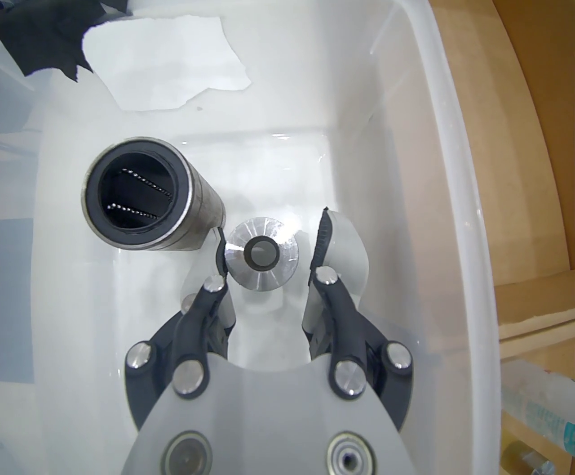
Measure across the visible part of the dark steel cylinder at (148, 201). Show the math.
Real span ≈ 4.9 cm
Edge pixels: (104, 241), (190, 164)
Span in pixels = √((190 − 104)² + (241 − 164)²) = 115 px
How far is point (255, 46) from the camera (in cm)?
9.9
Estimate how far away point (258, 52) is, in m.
0.102
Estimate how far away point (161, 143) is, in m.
0.095
